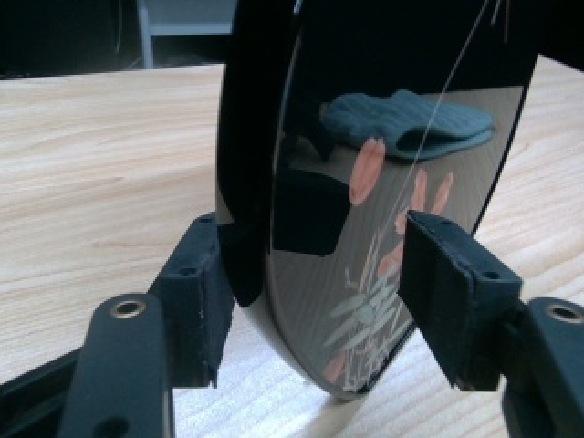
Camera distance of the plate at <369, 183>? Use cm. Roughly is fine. 9 cm
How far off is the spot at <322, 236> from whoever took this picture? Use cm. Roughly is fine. 9 cm
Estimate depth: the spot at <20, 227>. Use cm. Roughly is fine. 21 cm
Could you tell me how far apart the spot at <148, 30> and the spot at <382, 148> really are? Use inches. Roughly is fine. 66 in
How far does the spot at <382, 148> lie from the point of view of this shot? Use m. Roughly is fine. 0.09 m
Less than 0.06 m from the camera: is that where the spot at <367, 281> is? no
